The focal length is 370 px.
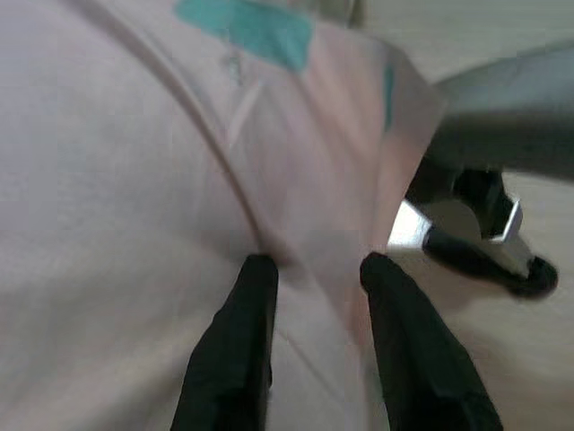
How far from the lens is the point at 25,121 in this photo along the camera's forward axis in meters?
0.076

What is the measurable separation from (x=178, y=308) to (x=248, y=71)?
68mm

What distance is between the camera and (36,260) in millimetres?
71

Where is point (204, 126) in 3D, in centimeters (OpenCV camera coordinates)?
(-2.2, -2.3, 9.3)

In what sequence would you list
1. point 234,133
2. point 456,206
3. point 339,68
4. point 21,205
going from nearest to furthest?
point 21,205 → point 234,133 → point 339,68 → point 456,206

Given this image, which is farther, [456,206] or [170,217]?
[456,206]

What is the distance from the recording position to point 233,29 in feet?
0.348

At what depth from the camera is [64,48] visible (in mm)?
82

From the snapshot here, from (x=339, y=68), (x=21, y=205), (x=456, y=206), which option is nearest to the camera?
(x=21, y=205)

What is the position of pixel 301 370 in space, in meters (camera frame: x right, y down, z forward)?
(0.003, 0.044, 0.104)

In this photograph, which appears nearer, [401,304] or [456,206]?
[401,304]

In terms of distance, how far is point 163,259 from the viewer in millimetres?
86

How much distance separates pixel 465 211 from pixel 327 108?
0.898 ft

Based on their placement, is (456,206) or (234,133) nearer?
(234,133)

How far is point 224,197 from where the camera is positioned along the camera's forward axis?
0.094 m

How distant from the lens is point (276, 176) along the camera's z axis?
0.103 m

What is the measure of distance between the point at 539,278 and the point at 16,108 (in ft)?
1.967

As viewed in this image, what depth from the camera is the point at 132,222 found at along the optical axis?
8.2cm

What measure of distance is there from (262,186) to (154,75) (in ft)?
0.125

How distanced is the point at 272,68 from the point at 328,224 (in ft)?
0.165

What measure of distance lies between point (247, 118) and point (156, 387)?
0.228 feet

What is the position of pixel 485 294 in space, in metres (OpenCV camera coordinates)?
(0.292, 0.118, 0.544)

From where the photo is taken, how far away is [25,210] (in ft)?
0.239
